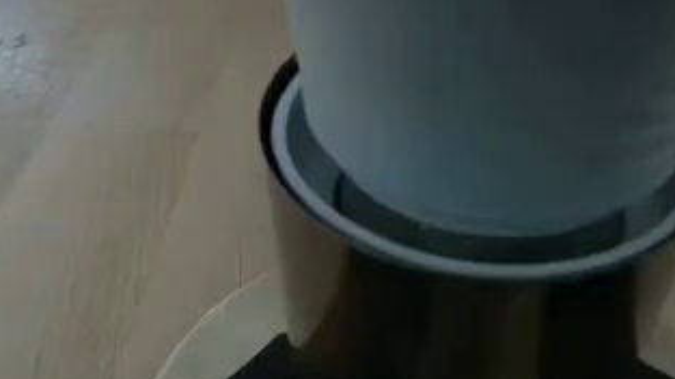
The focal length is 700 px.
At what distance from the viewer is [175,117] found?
0.20 metres

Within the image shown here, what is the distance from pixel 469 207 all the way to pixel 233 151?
131mm

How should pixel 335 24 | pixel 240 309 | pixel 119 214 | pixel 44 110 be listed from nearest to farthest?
pixel 335 24, pixel 240 309, pixel 119 214, pixel 44 110

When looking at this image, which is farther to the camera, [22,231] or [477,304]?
[22,231]

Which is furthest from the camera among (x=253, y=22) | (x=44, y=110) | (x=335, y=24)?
(x=253, y=22)

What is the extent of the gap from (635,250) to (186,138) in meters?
0.15

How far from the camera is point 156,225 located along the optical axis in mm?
162

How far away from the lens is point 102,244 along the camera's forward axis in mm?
157

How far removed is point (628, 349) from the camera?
64 millimetres

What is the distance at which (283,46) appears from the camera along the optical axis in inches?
8.79

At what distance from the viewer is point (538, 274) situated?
0.175 feet

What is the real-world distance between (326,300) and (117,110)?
0.15 m

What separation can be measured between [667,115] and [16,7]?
247mm

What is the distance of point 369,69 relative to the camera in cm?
5.1

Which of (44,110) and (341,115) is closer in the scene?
(341,115)

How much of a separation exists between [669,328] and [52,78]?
0.590ft

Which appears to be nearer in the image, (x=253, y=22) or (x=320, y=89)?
(x=320, y=89)

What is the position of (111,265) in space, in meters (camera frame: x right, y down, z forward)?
(-0.049, 0.017, 0.152)

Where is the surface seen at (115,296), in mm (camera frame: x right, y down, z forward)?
(-46, 22, 145)

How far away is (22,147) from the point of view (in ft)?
0.61

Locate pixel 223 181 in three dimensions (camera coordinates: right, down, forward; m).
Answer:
(-0.027, -0.002, 0.172)

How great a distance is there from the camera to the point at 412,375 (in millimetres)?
63
